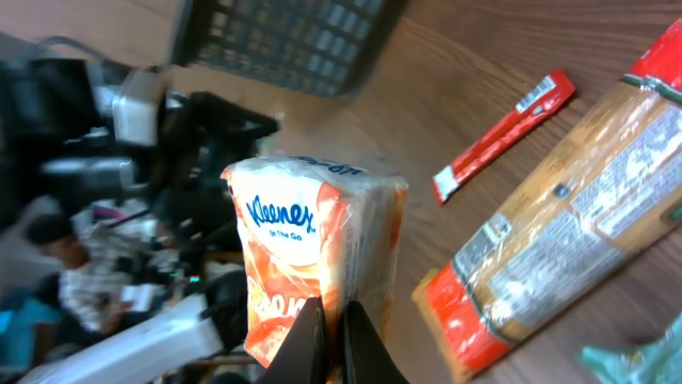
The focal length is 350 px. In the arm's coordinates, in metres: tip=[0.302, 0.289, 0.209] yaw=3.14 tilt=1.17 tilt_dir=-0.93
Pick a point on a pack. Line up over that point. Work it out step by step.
Pack: at (310, 245)
Going straight down, the gripper lands at: (627, 329)
Gap right in the image ≈ 0.004 m
Gap up in the image ≈ 0.017 m
Image right, in the arm's axes = (cos(yaw), sin(yaw)) = (cos(3.14), sin(3.14)) = (-1.000, 0.002)
Image up, in the arm's axes = (-sin(yaw), cos(yaw)) = (-0.002, -1.000)
Move = gap right * image right + gap up * image up = 0.004 * (-1.000, 0.002) + 0.017 * (-0.002, -1.000) = (-0.004, -0.017) m
Goal = tip + move = (0.302, 0.289) + (-0.004, -0.017) = (0.298, 0.272) m
Distance to move = sqrt((-0.004)^2 + (-0.017)^2) = 0.017 m
Already lined up (within 0.02 m)? 0.017 < 0.02, so yes
